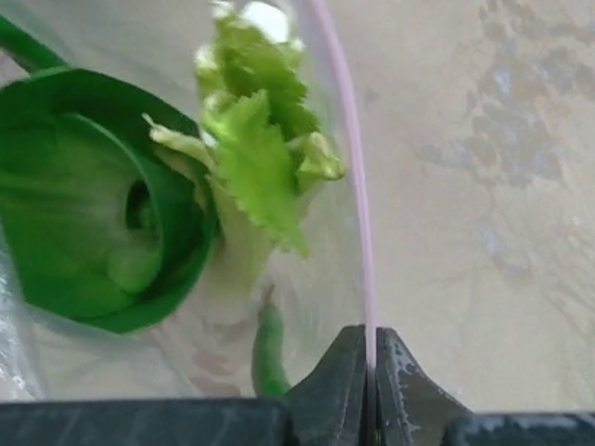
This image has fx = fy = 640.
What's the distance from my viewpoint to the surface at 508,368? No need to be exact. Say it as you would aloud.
Forty-three centimetres
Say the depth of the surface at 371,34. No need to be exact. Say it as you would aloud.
Forty-nine centimetres
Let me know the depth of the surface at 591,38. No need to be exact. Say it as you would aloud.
Fifty centimetres
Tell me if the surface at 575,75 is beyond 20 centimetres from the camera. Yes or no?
Yes
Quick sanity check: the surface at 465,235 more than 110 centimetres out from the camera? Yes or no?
No
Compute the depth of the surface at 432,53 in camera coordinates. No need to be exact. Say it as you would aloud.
Forty-nine centimetres
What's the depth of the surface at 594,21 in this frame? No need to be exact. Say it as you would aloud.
Fifty centimetres
